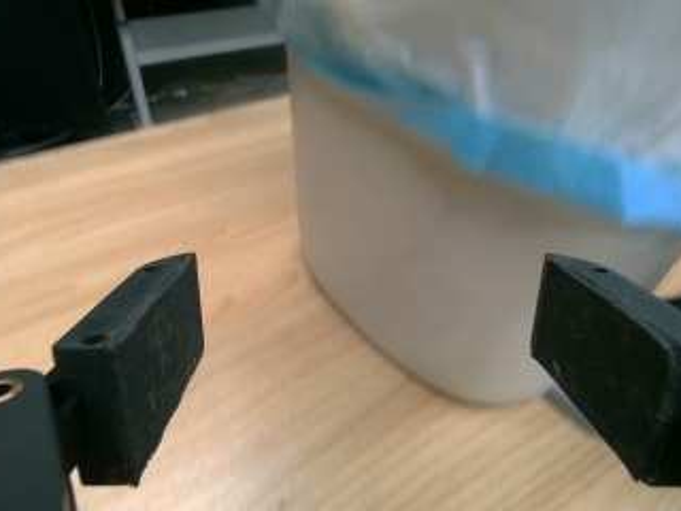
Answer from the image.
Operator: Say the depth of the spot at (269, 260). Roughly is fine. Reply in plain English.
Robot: The spot at (269, 260) appears at a camera distance of 289 mm.
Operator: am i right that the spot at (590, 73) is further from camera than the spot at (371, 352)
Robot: no
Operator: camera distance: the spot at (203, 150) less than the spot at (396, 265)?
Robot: no
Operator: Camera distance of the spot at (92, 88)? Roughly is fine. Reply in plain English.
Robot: The spot at (92, 88) lies at roughly 1346 mm from the camera.
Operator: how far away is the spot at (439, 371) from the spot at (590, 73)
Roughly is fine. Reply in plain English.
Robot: The distance separating the spot at (590, 73) and the spot at (439, 371) is roughly 139 mm.
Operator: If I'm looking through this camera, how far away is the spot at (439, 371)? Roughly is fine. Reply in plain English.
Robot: The depth of the spot at (439, 371) is 212 mm.
